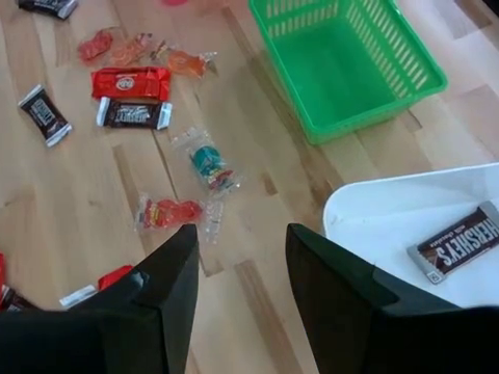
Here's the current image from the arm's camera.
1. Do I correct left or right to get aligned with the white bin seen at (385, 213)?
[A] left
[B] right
[B]
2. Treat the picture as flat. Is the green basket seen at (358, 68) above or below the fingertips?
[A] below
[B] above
[B]
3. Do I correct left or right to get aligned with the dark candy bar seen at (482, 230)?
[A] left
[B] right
[B]
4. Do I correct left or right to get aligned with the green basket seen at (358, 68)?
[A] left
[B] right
[B]
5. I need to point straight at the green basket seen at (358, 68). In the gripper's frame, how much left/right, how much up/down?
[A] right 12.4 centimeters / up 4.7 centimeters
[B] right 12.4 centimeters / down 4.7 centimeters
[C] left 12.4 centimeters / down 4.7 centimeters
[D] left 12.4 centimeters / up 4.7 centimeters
[A]
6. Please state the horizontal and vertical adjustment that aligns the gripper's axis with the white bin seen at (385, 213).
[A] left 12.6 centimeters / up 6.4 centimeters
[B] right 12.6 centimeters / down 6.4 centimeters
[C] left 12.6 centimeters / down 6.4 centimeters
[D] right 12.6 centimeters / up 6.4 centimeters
[B]
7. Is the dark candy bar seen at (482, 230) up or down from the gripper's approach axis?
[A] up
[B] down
[B]
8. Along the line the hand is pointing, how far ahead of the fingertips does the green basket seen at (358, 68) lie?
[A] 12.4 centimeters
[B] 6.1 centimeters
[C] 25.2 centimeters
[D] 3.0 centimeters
[C]
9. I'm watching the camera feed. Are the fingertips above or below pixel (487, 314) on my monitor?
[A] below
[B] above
[B]
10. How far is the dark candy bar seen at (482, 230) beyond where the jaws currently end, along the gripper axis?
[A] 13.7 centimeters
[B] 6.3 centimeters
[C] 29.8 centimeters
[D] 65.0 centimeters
[A]
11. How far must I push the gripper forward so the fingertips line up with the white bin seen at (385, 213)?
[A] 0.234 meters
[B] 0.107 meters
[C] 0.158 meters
[C]
